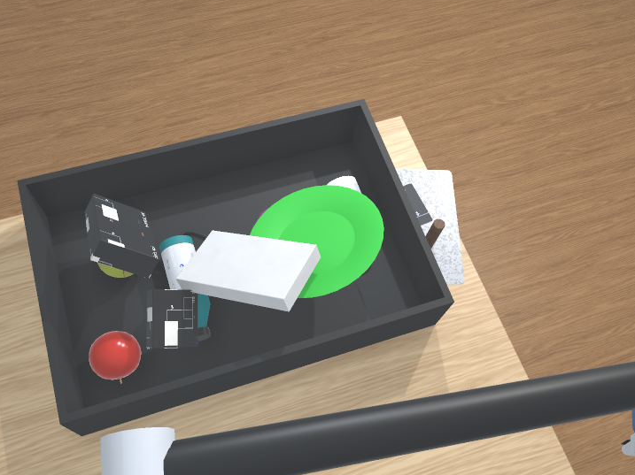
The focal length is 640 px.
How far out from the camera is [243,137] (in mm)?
1111

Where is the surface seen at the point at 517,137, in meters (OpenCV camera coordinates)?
(0.641, -0.321, 2.070)

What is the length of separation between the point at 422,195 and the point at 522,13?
140.4cm

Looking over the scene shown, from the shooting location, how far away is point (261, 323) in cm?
108.1

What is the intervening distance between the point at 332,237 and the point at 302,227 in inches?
2.34

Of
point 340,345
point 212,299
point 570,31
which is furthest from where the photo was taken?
point 570,31

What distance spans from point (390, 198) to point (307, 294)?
26.3cm

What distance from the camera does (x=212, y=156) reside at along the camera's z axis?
113.0cm

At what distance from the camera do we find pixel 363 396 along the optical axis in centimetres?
104.7

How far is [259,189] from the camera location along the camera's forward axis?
1.188 meters

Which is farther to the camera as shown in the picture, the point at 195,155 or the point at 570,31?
the point at 570,31

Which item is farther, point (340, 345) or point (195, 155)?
point (195, 155)

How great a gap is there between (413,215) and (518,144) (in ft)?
3.742

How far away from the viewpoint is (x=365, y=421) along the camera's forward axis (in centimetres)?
51.9

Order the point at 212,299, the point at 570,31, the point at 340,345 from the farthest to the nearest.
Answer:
the point at 570,31 > the point at 212,299 > the point at 340,345

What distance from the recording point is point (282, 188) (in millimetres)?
1193

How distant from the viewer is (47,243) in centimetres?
106.7

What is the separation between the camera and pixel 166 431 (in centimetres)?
48.5

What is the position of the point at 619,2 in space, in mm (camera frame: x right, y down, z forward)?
(1100, -859, 2360)

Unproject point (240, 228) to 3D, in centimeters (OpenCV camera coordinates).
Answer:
(-13.8, -1.6, 115.1)

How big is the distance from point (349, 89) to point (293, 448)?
5.668 feet

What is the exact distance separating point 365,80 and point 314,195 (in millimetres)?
1130
